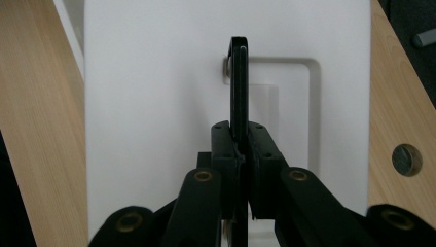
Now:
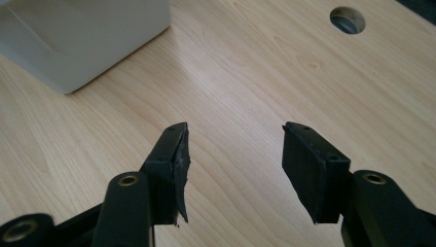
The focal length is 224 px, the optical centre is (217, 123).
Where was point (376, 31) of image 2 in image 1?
[427, 180]
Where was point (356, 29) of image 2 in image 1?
[410, 169]
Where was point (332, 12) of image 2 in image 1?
[397, 147]
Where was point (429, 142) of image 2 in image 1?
out of view
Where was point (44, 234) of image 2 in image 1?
on the gripper
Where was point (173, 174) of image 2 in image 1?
on the gripper
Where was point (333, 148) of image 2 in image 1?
on the gripper
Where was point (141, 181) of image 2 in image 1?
on the gripper
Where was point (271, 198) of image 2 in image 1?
out of view
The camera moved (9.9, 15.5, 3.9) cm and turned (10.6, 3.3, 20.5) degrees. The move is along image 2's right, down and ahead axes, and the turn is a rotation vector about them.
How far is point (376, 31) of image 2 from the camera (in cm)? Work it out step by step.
In image 1: (427, 180)
Lens distortion: small
Without the rotation = (427, 180) rotated by (-10.6, -3.3, -20.5) degrees = (424, 146)
Parallax in y = 146 - 31 = 115 px
Pixels from centre = 146 - 123 = 23 px
Depth = (focal length * move down - pixels from centre * move ahead) / parallax = (224 * 15.5 - 23 * 3.9) / 115 = (3472 - 89.7) / 115 = 3382.3 / 115 = 29.4 cm
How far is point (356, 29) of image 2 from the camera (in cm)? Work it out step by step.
In image 1: (410, 169)
Lens distortion: small
Without the rotation = (410, 169) rotated by (-10.6, -3.3, -20.5) degrees = (404, 141)
Parallax in y = 141 - 29 = 112 px
Pixels from centre = 141 - 123 = 18 px
Depth = (focal length * move down - pixels from centre * move ahead) / parallax = (224 * 15.5 - 18 * 3.9) / 112 = (3472 - 70.2) / 112 = 3401.8 / 112 = 30.4 cm
